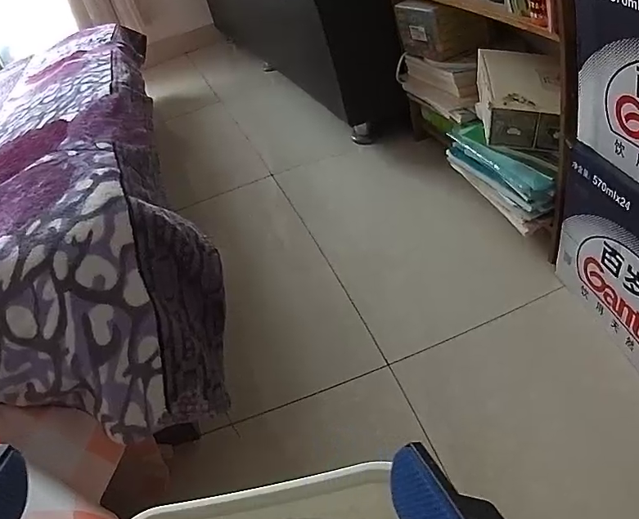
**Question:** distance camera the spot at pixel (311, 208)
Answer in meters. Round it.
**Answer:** 1.01 m

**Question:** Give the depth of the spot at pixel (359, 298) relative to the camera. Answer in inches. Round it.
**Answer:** 31 in

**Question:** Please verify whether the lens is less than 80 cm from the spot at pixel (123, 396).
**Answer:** Yes

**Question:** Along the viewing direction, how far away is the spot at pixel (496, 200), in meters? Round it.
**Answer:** 0.82 m

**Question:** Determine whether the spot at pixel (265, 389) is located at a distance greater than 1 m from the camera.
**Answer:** No

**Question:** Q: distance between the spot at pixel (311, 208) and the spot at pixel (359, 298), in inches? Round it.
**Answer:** 11 in

